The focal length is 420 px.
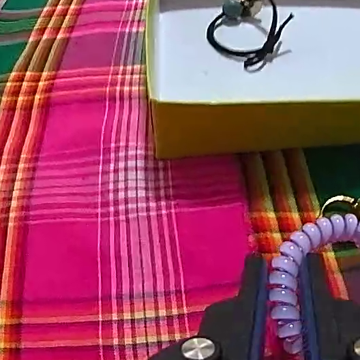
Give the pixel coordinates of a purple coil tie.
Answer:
(343,269)

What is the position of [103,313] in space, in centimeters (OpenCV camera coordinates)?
(-3.1, 5.0, 15.3)

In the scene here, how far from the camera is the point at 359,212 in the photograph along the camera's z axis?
0.566ft

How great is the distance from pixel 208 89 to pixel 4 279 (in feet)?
0.46

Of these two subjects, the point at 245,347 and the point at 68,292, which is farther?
the point at 68,292

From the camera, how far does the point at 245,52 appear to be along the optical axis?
23.3 centimetres

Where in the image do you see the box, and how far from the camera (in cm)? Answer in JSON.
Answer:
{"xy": [356, 126], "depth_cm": 18.0}

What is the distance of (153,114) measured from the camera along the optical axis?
172 millimetres

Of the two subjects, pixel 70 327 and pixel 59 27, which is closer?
pixel 70 327

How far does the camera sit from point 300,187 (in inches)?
7.22

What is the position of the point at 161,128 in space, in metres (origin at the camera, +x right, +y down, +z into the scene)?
(-0.008, -0.022, 0.177)

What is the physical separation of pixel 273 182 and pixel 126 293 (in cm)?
8.1

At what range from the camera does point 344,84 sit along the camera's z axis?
0.22 m

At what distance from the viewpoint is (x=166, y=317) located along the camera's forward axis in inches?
5.95

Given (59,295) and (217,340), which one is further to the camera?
(59,295)

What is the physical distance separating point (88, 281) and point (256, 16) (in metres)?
0.20

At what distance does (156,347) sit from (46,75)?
0.17 metres

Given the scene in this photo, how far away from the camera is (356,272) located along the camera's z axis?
156mm

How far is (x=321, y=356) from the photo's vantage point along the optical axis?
73mm

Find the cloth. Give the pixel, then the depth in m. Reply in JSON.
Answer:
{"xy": [50, 235], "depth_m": 0.174}
